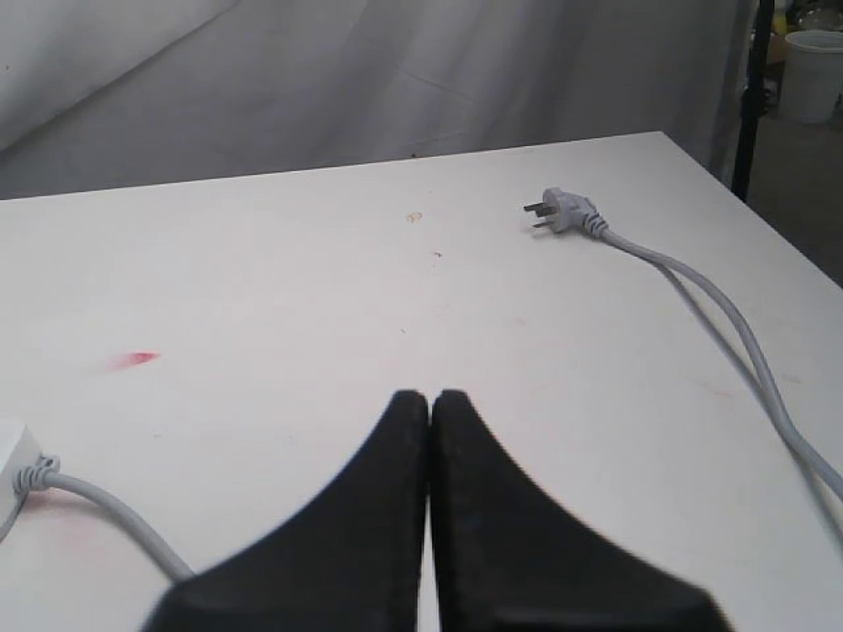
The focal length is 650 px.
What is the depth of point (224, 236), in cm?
56.3
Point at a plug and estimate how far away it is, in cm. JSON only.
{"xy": [560, 210], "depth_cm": 51.5}
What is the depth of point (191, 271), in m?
0.516
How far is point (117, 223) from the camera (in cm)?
59.6
